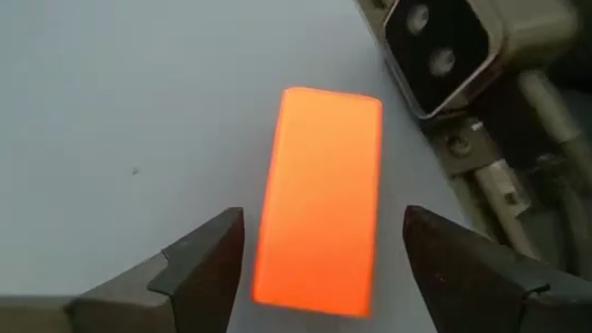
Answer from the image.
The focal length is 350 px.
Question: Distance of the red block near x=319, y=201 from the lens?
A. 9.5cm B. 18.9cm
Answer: A.

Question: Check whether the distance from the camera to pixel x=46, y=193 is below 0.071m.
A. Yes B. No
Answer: B.

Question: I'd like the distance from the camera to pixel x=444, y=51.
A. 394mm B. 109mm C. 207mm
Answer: B.

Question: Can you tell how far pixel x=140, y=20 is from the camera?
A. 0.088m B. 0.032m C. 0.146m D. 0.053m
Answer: C.

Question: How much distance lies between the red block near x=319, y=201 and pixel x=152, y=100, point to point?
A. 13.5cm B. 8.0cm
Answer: B.

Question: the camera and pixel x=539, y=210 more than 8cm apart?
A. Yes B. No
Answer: A.

